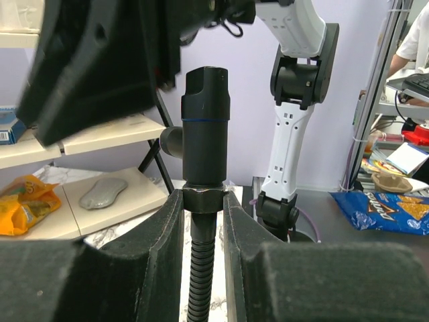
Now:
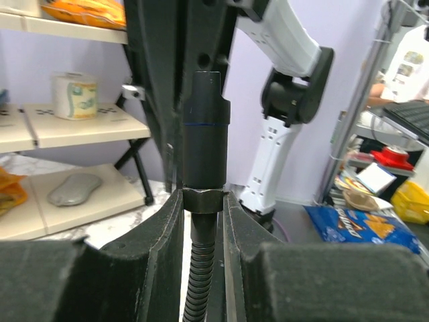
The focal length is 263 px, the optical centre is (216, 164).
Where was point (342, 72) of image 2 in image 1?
[357, 50]
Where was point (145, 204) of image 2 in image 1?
hidden
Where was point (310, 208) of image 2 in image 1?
[336, 194]
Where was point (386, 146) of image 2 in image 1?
[418, 124]
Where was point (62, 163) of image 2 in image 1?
[90, 171]
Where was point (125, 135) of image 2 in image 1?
[143, 136]
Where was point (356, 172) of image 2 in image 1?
[387, 154]
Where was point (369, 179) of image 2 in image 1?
[400, 160]
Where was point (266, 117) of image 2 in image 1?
[279, 103]
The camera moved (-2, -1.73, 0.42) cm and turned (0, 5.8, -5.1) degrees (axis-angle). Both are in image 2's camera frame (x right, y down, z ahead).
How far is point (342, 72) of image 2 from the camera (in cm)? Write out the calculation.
In image 1: (357, 50)
Lens distortion: small
Corrected for the turn = (357, 50) rotated by (0, -5.8, 5.1) degrees = (333, 67)
Disparity in x = 333 − 342 = -9 px, too small to triangulate
Depth ≈ 72.4 cm
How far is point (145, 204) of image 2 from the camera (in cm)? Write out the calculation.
In image 1: hidden, so can't triangulate
Depth ≈ 73.7 cm
